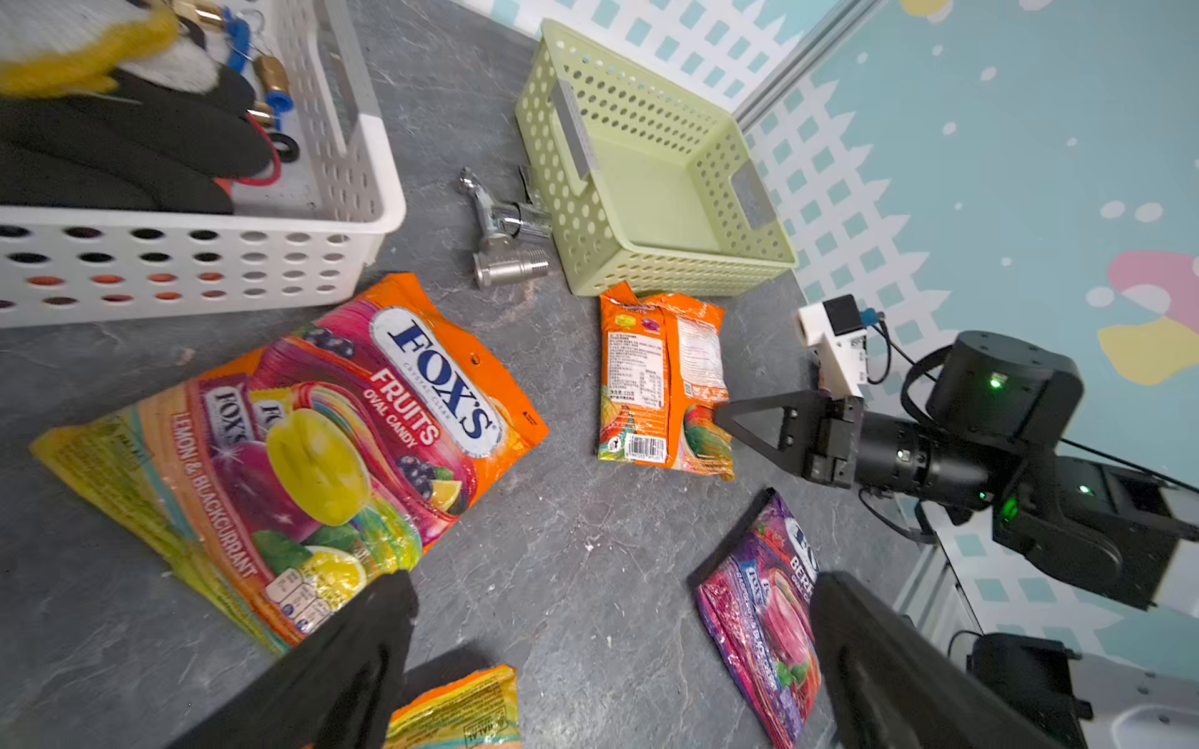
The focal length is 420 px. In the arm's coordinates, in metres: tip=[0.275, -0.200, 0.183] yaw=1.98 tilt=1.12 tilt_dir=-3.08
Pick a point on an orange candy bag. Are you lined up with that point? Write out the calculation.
Orange candy bag: at (664, 388)
Going straight down, the gripper lands at: (412, 616)
Offset right in the picture ≈ 0.157 m
Offset up in the picture ≈ 0.156 m
Picture right, in the arm's axes = (cos(yaw), sin(yaw)) = (cos(1.98), sin(1.98)) = (-0.398, 0.917)
Picture up, in the arm's axes = (-sin(yaw), cos(yaw)) = (-0.917, -0.398)
Move = offset right × picture right + offset up × picture up = 0.157 × (-0.398, 0.917) + 0.156 × (-0.917, -0.398) = (-0.206, 0.082) m
Goal = tip + move = (0.275, -0.200) + (-0.206, 0.082) = (0.069, -0.118) m
Distance to move = √((-0.206)² + 0.082²) = 0.222 m
Lined up (within 0.02 m)? 0.222 ≥ 0.02, so no
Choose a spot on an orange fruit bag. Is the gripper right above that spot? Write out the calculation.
Orange fruit bag: at (293, 472)
Going straight down, the gripper lands at: (412, 616)
Offset right in the picture ≈ -0.070 m
Offset up in the picture ≈ 0.050 m
Picture right, in the arm's axes = (cos(yaw), sin(yaw)) = (cos(1.98), sin(1.98)) = (-0.398, 0.917)
Picture up, in the arm's axes = (-sin(yaw), cos(yaw)) = (-0.917, -0.398)
Move = offset right × picture right + offset up × picture up = -0.070 × (-0.398, 0.917) + 0.050 × (-0.917, -0.398) = (-0.018, -0.084) m
Goal = tip + move = (0.275, -0.200) + (-0.018, -0.084) = (0.257, -0.284) m
Distance to move = √((-0.018)² + (-0.084)²) = 0.086 m
Lined up (within 0.02 m)? 0.086 ≥ 0.02, so no
